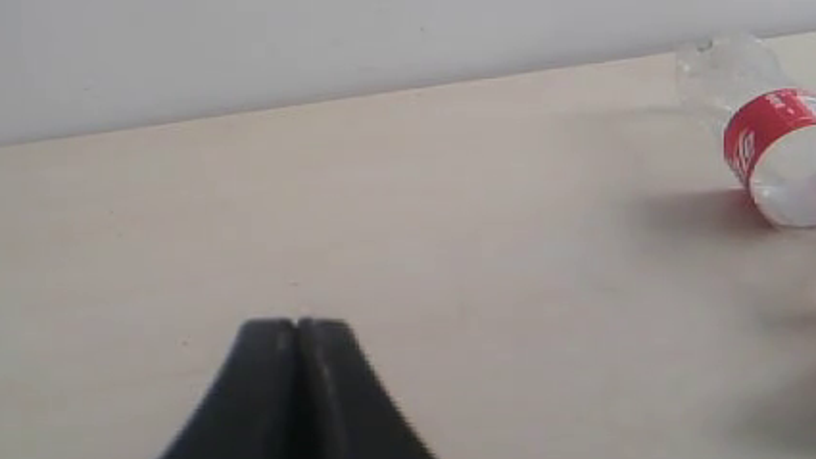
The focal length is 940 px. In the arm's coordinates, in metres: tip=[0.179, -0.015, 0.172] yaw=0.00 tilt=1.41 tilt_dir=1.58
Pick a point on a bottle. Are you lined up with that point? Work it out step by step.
Bottle: pixel (807, 169)
Spot straight below the gripper: below the picture
Offset right in the picture: about 0.241 m
Offset up in the picture: about 0.318 m
Picture right, in the arm's axes = (cos(yaw), sin(yaw)) = (cos(0.00), sin(0.00)) = (1.000, 0.000)
Picture up, in the arm's axes = (-sin(yaw), cos(yaw)) = (0.000, 1.000)
Move = offset right * picture right + offset up * picture up = 0.241 * (1.000, 0.000) + 0.318 * (0.000, 1.000) = (0.241, 0.318) m
Goal = tip + move = (0.179, -0.015) + (0.241, 0.318) = (0.420, 0.303) m
Length of the move = sqrt(0.241^2 + 0.318^2) = 0.399 m
Lined up (within 0.02 m)? 0.399 >= 0.02, so no
